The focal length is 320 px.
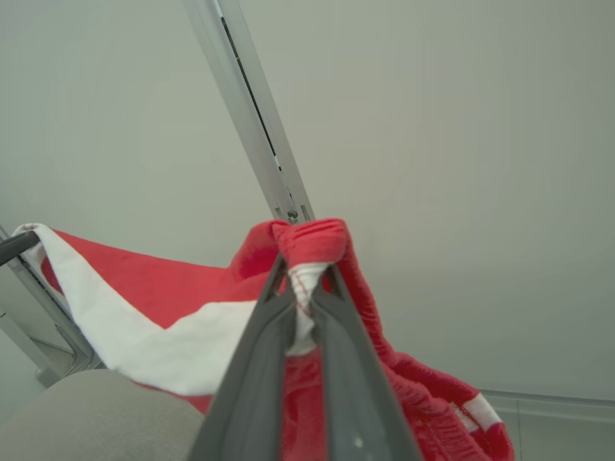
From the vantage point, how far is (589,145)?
35.4 centimetres

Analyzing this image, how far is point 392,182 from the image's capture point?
0.450 m

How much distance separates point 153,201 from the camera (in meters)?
0.639

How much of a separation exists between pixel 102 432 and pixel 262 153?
45.7cm

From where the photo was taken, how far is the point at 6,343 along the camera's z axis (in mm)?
792

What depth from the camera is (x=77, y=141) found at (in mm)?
629

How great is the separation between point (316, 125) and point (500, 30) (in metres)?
0.232

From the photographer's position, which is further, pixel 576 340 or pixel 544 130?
pixel 576 340

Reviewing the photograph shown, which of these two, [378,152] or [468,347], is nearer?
[378,152]

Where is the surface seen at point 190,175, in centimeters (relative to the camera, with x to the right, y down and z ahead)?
(-21.7, -10.3, 57.2)

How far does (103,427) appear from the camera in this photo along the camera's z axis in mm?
409

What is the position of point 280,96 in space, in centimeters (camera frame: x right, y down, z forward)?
(-3.8, -19.2, 44.5)

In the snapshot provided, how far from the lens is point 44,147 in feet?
2.212

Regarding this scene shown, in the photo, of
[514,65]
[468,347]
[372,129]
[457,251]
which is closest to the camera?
[514,65]

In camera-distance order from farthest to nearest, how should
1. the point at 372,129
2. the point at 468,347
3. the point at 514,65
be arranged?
the point at 468,347 → the point at 372,129 → the point at 514,65

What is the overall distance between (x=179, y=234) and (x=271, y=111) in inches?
13.68

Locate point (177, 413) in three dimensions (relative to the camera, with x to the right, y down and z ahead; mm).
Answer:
(-176, 248, 414)

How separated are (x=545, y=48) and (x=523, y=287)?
1.015ft

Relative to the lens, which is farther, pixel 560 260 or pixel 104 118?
pixel 104 118

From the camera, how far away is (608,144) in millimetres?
348

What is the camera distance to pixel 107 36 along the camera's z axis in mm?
491

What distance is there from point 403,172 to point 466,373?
0.394 meters

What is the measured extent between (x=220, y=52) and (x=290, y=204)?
0.820 ft
